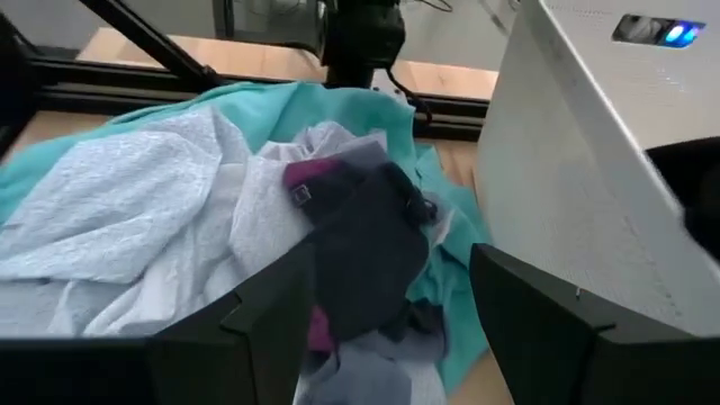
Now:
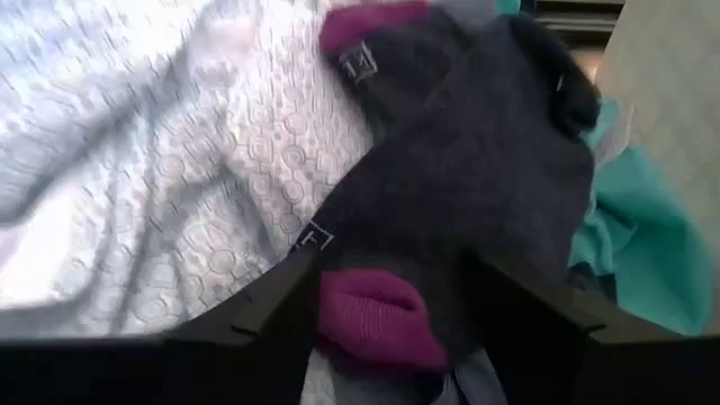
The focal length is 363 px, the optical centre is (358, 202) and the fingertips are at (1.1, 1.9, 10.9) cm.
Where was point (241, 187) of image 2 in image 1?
[237, 260]
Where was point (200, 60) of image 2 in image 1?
[217, 193]
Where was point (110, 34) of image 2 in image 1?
[176, 188]
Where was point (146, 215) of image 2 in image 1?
[193, 277]
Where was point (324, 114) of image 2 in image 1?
[280, 222]
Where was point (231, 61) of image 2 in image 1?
[233, 193]
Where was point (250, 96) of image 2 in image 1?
[242, 212]
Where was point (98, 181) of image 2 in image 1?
[172, 261]
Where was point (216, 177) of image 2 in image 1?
[225, 258]
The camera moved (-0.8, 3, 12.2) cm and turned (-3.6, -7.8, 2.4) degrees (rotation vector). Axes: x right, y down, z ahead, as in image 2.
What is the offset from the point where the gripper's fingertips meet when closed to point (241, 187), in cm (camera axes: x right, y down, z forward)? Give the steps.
Same point in image 1: (237, 260)
Lens distortion: small
With the camera's turn undone = (237, 260) rotated by (3.6, 7.8, -2.4) degrees = (293, 239)
Shift in x = 293 - 241 = 52 px
Pixels from centre = 293 - 358 = -65 px
Depth = (focal length * move right - pixels from centre * move ahead) / shift = (363 * (-0.8) - (-65) * 12.2) / 52 = (-290.4 - (-793)) / 52 = 502.6 / 52 = 9.7 cm
Right of the camera = (x - centre x) * depth / focal length = (241 - 358) * 9.7 / 363 = -3.1 cm
Down from the camera = (y - centre y) * depth / focal length = (187 - 202) * 9.7 / 363 = -0.4 cm
From the fingertips = (right, down, depth) - fingertips = (-3.1, -0.4, 9.7) - (1.1, 1.9, 10.9) = (-4.2, -2.3, -1.2) cm
Would closing now pinch that exact spot? no
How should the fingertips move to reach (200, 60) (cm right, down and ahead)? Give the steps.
Same point in image 1: (217, 193)
Lens distortion: small
With the camera's turn undone = (217, 193) rotated by (3.6, 7.8, -2.4) degrees = (270, 176)
Shift in y = 176 - 60 = 116 px
Pixels from centre = 176 - 202 = -26 px
Depth = (focal length * move down - pixels from centre * move ahead) / shift = (363 * 3 - (-26) * 12.2) / 116 = (1089 - (-317.2)) / 116 = 1406.2 / 116 = 12.1 cm
Right of the camera = (x - centre x) * depth / focal length = (200 - 358) * 12.1 / 363 = -5.3 cm
Down from the camera = (y - centre y) * depth / focal length = (60 - 202) * 12.1 / 363 = -4.7 cm
From the fingertips = (right, down, depth) - fingertips = (-5.3, -4.7, 12.1) - (1.1, 1.9, 10.9) = (-6.4, -6.6, 1.2) cm
Would closing now pinch that exact spot? no
